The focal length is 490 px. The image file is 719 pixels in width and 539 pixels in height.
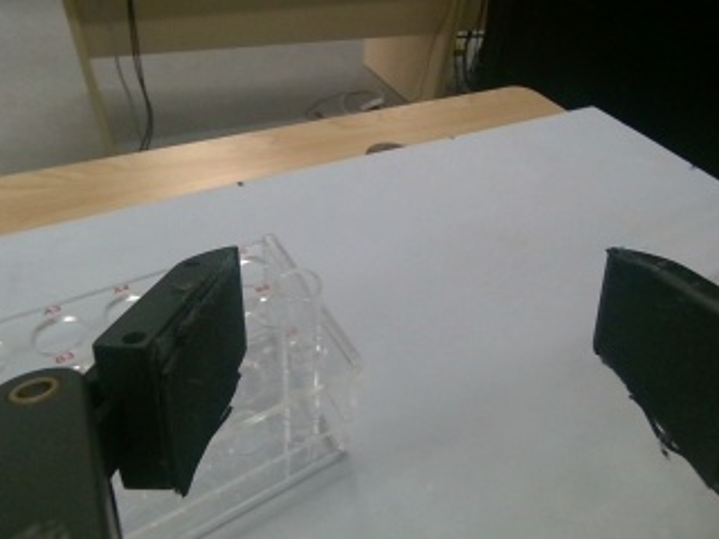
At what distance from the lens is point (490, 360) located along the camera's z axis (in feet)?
0.89

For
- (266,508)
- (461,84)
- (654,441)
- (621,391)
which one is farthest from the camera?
(461,84)

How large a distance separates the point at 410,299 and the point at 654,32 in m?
1.01

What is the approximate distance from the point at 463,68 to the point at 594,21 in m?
0.74

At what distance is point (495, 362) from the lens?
0.887 feet

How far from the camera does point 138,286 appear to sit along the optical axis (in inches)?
7.67

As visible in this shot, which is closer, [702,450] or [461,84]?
[702,450]

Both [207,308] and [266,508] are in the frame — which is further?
[266,508]

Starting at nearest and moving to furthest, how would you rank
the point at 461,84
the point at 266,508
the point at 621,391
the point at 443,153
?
the point at 266,508
the point at 621,391
the point at 443,153
the point at 461,84

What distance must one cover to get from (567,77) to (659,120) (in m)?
0.28

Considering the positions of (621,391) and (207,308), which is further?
(621,391)

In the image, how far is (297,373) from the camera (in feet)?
0.57

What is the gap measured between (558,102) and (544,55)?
0.13 m

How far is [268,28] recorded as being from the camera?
1.45 m

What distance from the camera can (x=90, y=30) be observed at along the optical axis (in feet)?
4.11

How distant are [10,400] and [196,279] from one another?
31mm

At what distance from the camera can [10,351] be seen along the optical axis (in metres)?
0.17

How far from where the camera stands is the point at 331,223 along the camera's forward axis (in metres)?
0.34

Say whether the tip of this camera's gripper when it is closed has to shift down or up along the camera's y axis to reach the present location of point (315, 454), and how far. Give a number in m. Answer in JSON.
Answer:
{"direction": "down", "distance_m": 0.075}

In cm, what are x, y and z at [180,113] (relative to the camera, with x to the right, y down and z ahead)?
(-65.4, -57.3, 180.1)

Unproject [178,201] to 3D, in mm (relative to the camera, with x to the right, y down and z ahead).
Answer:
(-127, -48, 346)

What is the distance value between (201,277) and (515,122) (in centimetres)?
51.2

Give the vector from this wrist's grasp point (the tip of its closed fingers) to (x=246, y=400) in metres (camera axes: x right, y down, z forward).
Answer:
(-0.050, 0.037, 0.053)

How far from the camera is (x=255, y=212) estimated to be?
13.56 inches

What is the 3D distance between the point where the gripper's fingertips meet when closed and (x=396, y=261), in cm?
20.9

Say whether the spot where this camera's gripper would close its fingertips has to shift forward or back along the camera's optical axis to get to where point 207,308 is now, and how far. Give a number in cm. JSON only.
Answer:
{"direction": "back", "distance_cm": 3.4}

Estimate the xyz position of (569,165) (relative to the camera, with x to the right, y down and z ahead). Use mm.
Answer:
(189, -94, 432)
